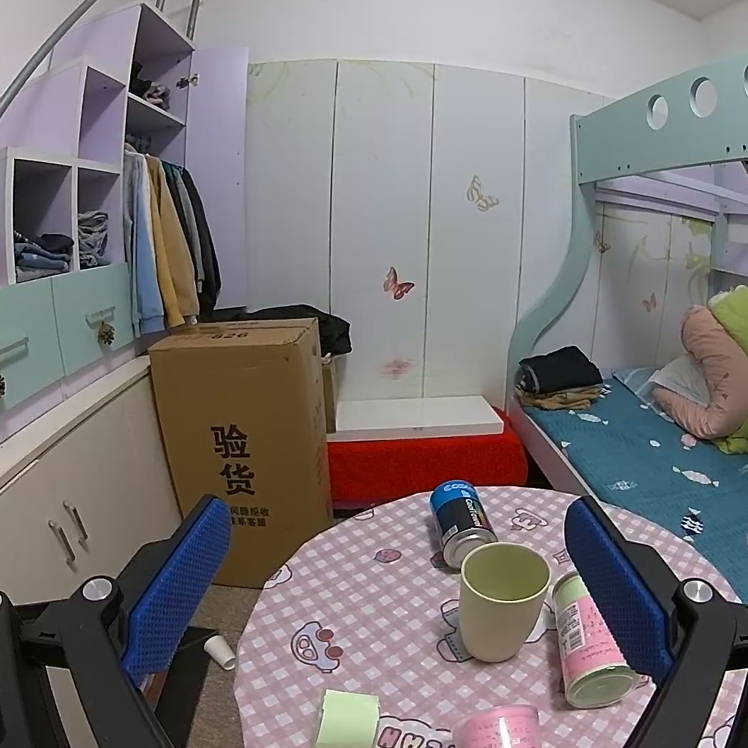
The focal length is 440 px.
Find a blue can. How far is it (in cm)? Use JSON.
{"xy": [459, 524], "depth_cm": 46.7}
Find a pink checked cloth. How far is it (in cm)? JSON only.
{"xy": [359, 602], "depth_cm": 42.7}
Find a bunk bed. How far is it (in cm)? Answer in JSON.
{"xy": [716, 446], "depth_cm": 126.6}
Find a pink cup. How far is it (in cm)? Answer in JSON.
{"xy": [500, 741], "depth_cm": 21.8}
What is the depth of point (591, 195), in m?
1.635
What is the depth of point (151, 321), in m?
1.121
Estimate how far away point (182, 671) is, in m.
0.901
